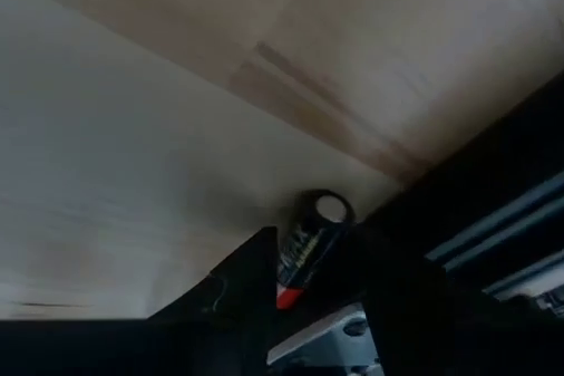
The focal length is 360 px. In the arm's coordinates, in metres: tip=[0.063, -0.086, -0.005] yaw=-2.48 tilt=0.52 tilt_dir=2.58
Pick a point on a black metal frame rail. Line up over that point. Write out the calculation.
Black metal frame rail: pixel (522, 198)
Spot straight below the gripper: (315, 239)
Offset right in the picture ~ 0.058 m
Offset up in the picture ~ 0.016 m
Picture right, in the arm's axes = (cos(yaw), sin(yaw)) = (cos(-2.48), sin(-2.48)) = (-0.789, -0.614)
Picture up, in the arm's axes = (-sin(yaw), cos(yaw)) = (0.614, -0.789)
Move = offset right * picture right + offset up * picture up = 0.058 * (-0.789, -0.614) + 0.016 * (0.614, -0.789) = (-0.036, -0.048) m
New position = tip + move = (0.063, -0.086) + (-0.036, -0.048) = (0.027, -0.134) m
Length of the move = sqrt((-0.036)**2 + (-0.048)**2) = 0.060 m
Lined up to begin with (within 0.02 m)? 0.060 >= 0.02, so no
